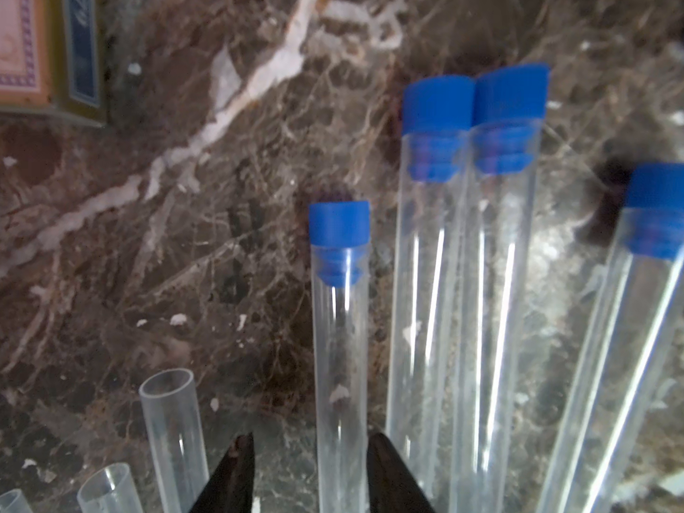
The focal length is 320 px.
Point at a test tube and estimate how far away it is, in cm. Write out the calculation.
Position in the image: (340, 347)
Edge pixels: (314, 380), (367, 380)
Apparent size = 367 - 314 = 53 px
Physical size ≈ 1.6 cm
Depth = focal length × physical size / apparent size = 320 × 1.6 / 53 = 9.7 cm
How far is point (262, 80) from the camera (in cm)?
8.3
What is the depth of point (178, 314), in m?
0.099
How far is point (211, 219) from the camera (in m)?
0.092
